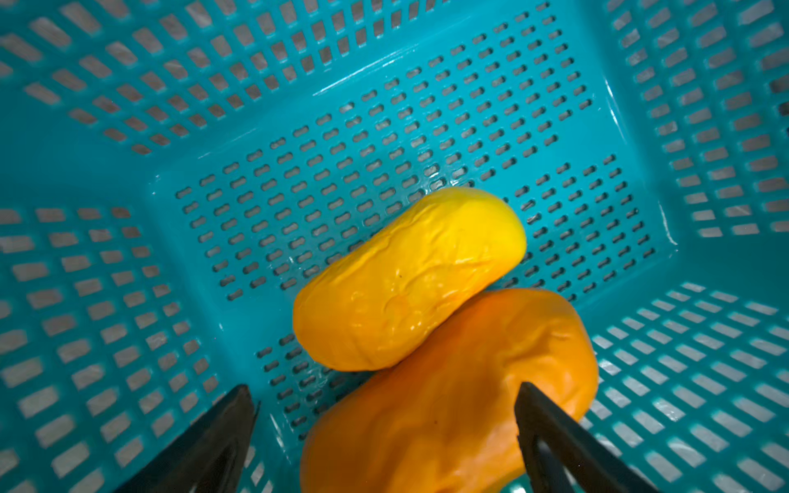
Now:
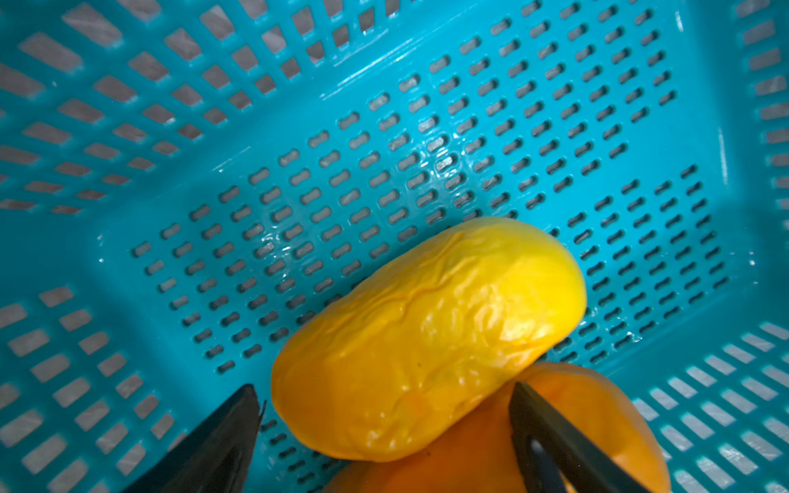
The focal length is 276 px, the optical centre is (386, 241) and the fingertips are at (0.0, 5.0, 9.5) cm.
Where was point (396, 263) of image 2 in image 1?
[383, 227]
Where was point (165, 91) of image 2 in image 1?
[205, 75]
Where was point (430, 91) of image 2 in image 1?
[406, 90]
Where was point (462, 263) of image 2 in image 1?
[426, 208]
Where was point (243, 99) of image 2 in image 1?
[256, 90]
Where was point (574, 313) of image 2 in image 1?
[515, 248]
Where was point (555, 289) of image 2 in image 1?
[496, 223]
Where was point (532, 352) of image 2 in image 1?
[482, 268]
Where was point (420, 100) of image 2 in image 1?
[399, 96]
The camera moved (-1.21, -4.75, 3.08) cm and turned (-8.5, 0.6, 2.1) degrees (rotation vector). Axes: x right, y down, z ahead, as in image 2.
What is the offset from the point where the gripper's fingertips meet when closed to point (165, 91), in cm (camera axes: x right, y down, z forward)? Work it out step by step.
Same point in image 1: (205, 75)
Lens distortion: small, but non-square pixels can throw off triangulation
Depth ~ 8.1 cm
Right of the camera ~ -6.4 cm
Down from the camera ~ -4.1 cm
Offset = (right, down, depth) - fingertips = (-6.4, -4.1, 8.1) - (0.0, 5.0, 9.5) = (-6.4, -9.1, -1.4) cm
Between the fingers? no
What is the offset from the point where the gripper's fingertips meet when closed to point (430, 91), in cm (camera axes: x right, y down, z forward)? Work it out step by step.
Same point in image 1: (406, 90)
Lens distortion: small
With the camera's turn undone = (406, 90) rotated by (8.5, -0.6, -2.1) degrees = (398, 31)
Parallax in y = 31 - 91 = -60 px
Pixels from centre = 31 - 241 = -210 px
Depth = (focal length * move down - pixels from centre * move ahead) / parallax = (276 * (-4.75) - (-210) * 3.08) / (-60) = (-1311 - (-646.8)) / (-60) = -664.2 / (-60) = 11.1 cm
Right of the camera ~ 1.8 cm
Down from the camera ~ -5.7 cm
Offset = (right, down, depth) - fingertips = (1.8, -5.7, 11.1) - (0.0, 5.0, 9.5) = (1.8, -10.7, 1.6) cm
Between the fingers? no
